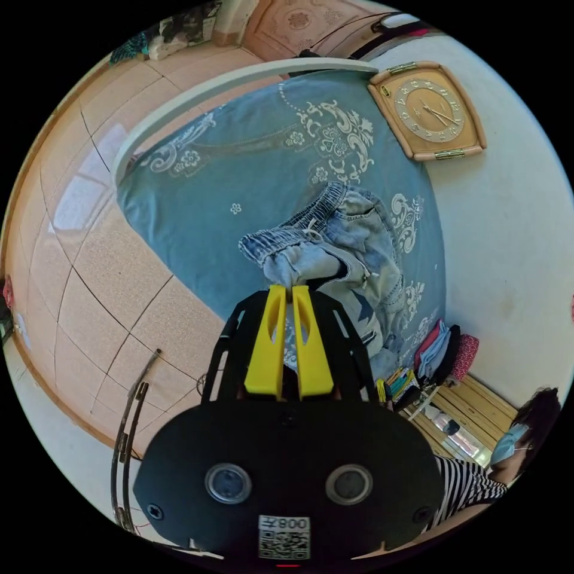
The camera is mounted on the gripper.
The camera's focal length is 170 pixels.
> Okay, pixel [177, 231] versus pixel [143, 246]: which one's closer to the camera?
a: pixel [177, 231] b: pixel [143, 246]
a
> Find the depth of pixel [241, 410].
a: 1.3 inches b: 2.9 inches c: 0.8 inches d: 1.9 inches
d
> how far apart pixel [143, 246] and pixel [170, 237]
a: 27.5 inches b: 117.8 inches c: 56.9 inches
a
